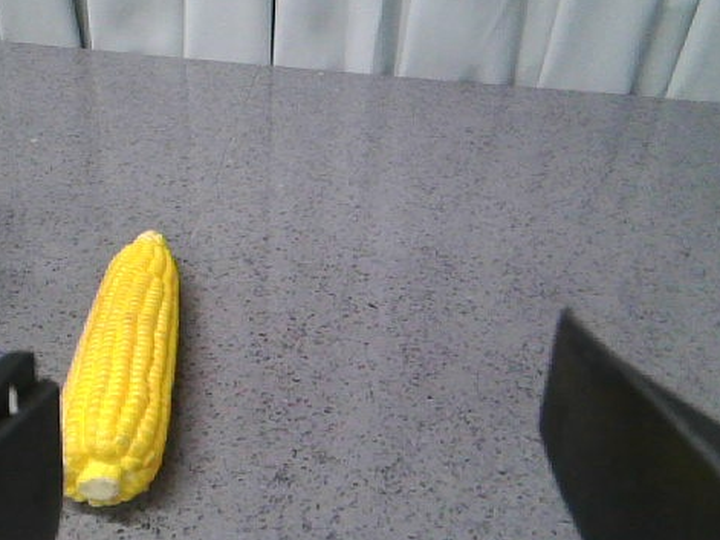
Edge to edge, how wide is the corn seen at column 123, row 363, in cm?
4.8cm

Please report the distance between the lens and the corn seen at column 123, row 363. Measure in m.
0.343m

